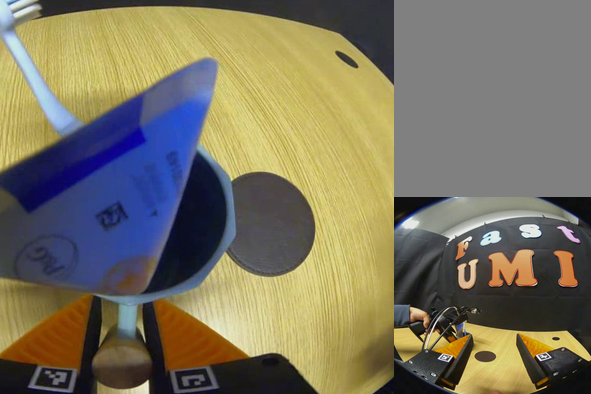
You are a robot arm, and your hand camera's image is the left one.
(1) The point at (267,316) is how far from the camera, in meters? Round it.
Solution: 0.20 m.
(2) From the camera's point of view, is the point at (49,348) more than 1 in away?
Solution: Yep.
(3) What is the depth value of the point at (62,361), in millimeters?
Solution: 70 mm.
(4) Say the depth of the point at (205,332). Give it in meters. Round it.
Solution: 0.10 m.
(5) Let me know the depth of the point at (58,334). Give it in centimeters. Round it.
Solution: 9 cm.
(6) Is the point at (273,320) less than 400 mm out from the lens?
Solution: Yep.
